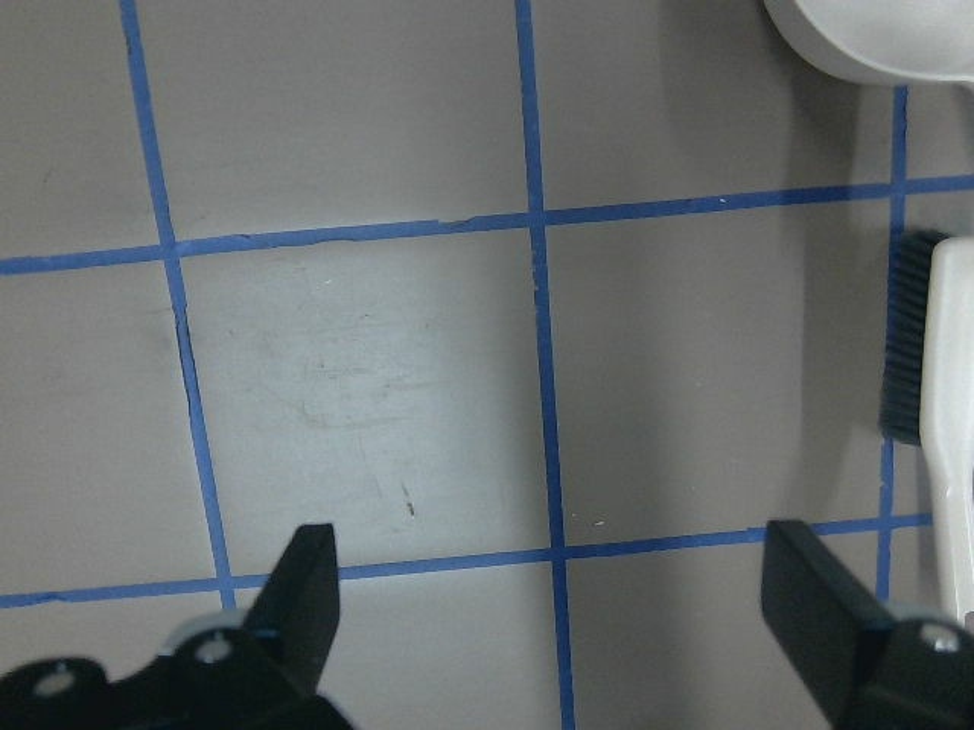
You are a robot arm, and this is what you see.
The brush near x=929, y=373 lies roughly 38cm from the fingertips.
